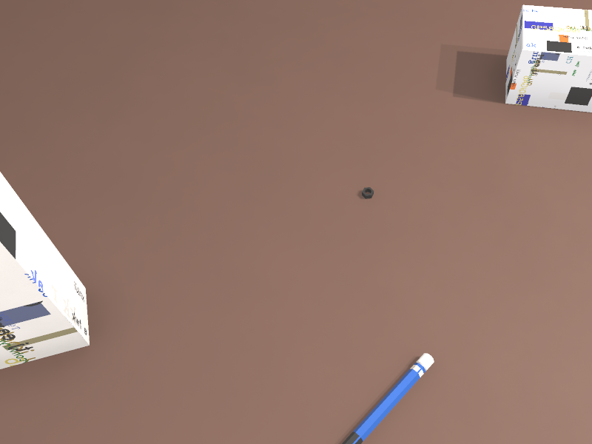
### distance camera pixel (13, 206)
1) 396 millimetres
2) 587 millimetres
1)

### Pixel (584, 54) is how far from the camera?
1) 276 millimetres
2) 548 millimetres
2)

### the camera and pixel (83, 287) less than 300 millimetres apart?
1) No
2) Yes
1)

